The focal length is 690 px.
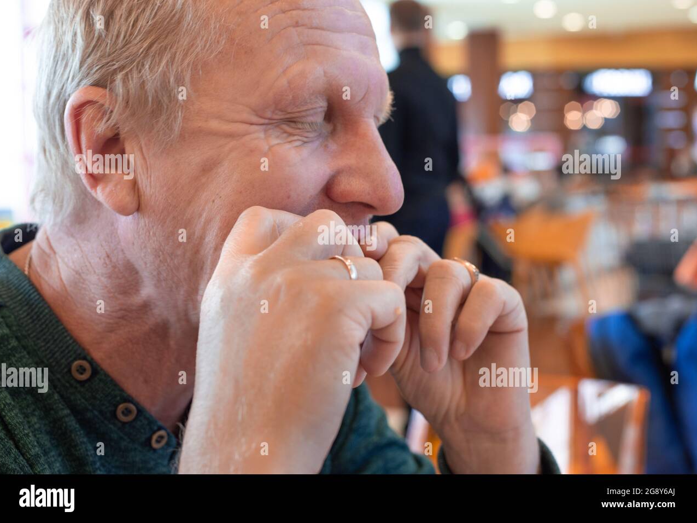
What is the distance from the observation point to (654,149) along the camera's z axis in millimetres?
14028

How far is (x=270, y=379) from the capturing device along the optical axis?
560mm

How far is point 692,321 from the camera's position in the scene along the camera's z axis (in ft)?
6.61

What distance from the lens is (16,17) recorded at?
1.59 metres

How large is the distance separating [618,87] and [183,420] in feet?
48.2

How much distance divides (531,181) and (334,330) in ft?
29.9

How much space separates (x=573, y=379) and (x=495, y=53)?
10.5 meters

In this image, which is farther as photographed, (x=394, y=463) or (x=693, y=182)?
(x=693, y=182)

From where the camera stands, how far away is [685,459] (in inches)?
80.2

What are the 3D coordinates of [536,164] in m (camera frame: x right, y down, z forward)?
(2.94, -1.51, 10.83)

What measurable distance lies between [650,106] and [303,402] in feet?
50.7

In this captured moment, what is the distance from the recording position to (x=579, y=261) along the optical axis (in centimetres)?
472

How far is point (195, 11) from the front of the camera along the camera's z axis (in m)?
0.73

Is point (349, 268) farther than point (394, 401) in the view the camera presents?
No

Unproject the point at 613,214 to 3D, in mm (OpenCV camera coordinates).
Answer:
(3081, -549, 8014)

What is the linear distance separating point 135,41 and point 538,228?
428cm

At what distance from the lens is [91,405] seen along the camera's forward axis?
81 centimetres

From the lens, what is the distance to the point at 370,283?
593 mm

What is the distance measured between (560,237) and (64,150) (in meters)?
4.21

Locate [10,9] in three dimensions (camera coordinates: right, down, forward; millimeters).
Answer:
(-763, -570, 1555)
